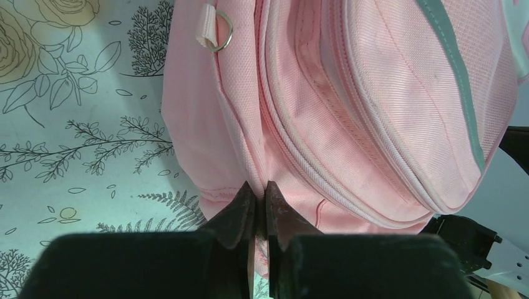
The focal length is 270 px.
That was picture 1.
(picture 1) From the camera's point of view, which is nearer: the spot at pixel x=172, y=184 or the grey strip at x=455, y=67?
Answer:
grey strip at x=455, y=67
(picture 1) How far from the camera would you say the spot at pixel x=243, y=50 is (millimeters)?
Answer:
105
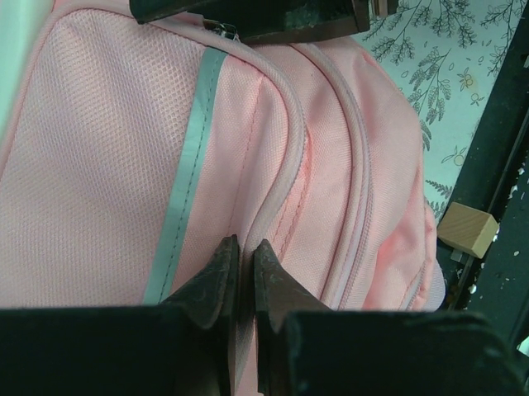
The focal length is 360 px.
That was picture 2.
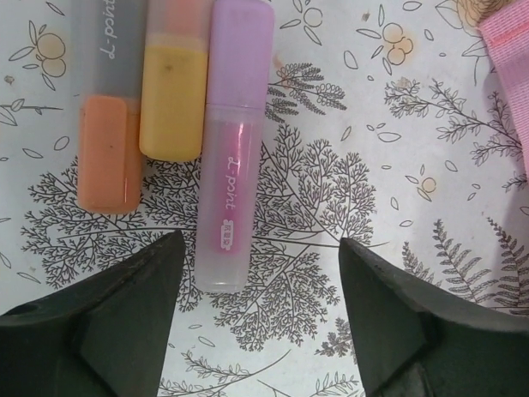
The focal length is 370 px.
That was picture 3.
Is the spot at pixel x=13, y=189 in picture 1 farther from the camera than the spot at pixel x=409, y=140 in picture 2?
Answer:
no
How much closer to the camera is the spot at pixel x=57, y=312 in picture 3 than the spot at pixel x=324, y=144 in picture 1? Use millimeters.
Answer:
69
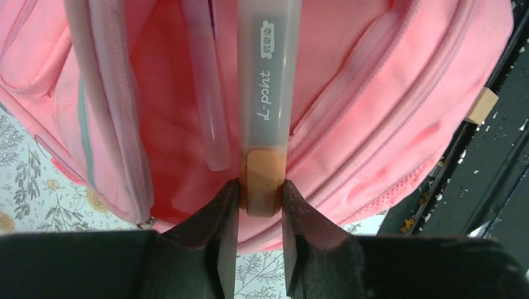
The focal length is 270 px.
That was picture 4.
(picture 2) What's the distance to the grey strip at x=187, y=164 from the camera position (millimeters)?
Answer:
144
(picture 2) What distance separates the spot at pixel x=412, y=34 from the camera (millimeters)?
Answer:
290
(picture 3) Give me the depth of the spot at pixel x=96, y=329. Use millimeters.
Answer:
72
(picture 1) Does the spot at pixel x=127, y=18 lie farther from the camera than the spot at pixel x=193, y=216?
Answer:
no
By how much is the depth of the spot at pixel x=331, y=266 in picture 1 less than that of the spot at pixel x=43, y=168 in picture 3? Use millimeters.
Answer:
118
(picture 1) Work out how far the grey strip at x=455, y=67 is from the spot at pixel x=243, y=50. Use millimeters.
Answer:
128
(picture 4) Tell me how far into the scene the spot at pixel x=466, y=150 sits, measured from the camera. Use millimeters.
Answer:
272
